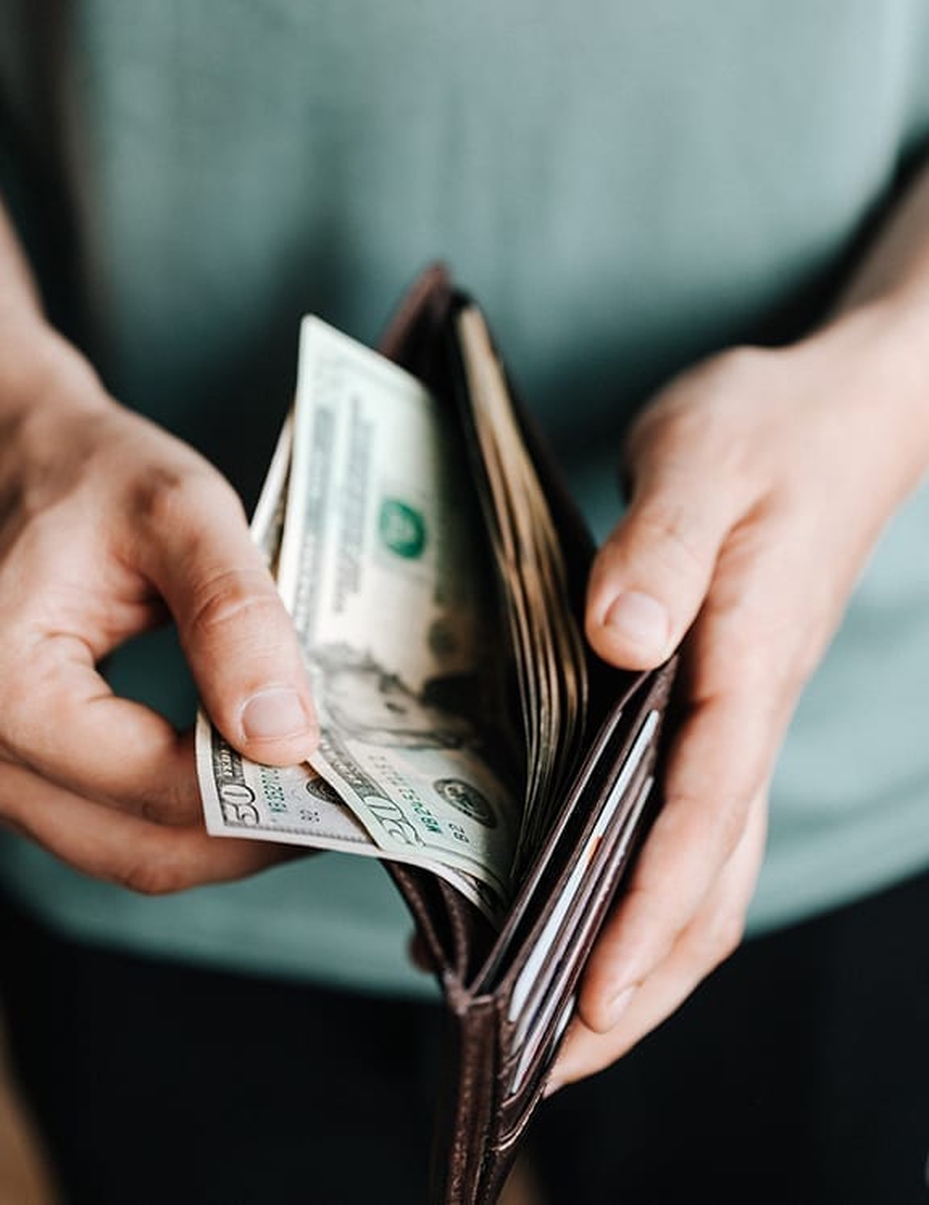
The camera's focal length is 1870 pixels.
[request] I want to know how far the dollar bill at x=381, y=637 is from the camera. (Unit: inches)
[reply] 18.1 inches
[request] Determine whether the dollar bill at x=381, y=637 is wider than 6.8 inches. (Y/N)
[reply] N
